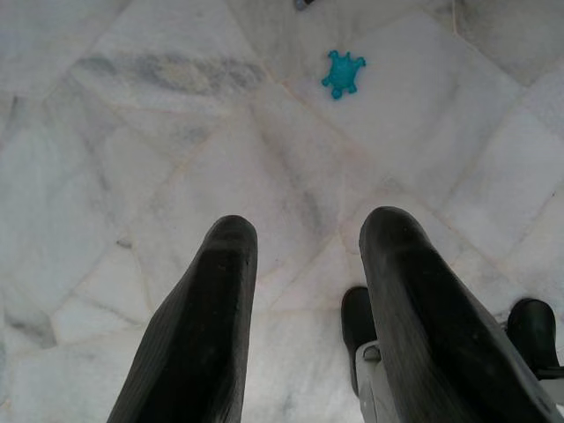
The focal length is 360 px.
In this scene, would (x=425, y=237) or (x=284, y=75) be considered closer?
(x=425, y=237)

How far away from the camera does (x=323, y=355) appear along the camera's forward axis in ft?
2.087

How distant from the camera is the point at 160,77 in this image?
0.711 meters

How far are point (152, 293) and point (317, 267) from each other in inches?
12.22

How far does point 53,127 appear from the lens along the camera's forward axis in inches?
28.49

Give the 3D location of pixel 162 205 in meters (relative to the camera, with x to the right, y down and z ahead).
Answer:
(-0.229, -0.011, 0.689)

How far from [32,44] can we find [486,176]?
3.055 ft

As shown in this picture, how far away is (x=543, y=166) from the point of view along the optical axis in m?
0.640

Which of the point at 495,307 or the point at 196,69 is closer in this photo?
the point at 495,307

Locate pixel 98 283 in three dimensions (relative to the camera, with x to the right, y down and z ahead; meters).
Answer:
(-0.351, 0.137, 0.689)

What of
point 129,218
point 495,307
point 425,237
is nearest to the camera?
point 425,237

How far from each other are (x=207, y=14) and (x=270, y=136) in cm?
28.1

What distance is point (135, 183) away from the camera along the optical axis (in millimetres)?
697

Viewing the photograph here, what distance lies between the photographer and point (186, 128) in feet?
2.287

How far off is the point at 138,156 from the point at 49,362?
424 mm

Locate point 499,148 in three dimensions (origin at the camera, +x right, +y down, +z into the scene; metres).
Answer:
(0.387, -0.113, 0.648)

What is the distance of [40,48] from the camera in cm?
74.7

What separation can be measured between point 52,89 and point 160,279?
0.447 m

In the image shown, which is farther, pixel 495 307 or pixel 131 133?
pixel 131 133

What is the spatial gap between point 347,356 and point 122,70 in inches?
27.26

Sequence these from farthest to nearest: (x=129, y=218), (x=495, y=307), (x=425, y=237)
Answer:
(x=129, y=218), (x=495, y=307), (x=425, y=237)

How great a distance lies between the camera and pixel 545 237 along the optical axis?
629 millimetres

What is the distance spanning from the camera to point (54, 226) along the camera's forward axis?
2.312 ft
